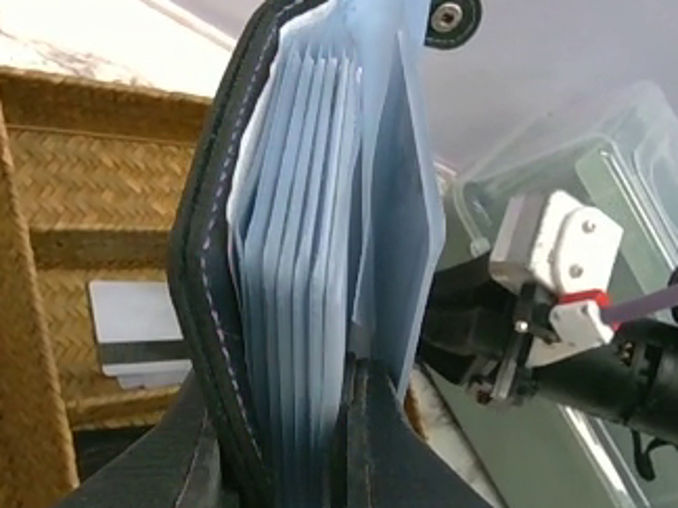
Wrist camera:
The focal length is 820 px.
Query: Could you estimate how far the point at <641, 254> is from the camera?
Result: 53.0 centimeters
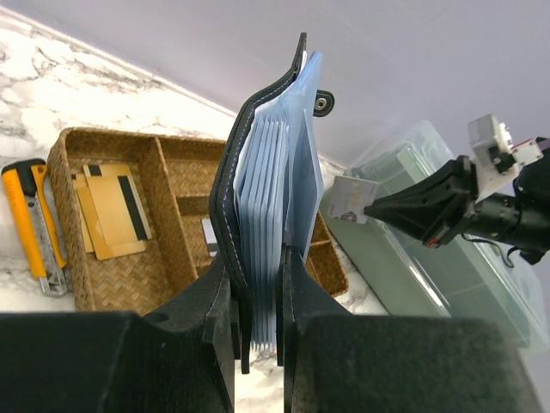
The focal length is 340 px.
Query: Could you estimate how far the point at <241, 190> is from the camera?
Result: 9.8 centimeters
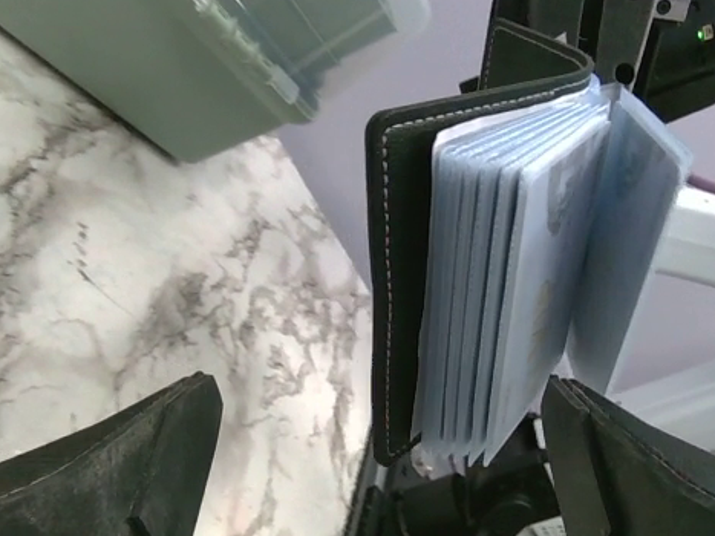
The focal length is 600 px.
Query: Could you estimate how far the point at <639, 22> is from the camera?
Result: 22.9 centimeters
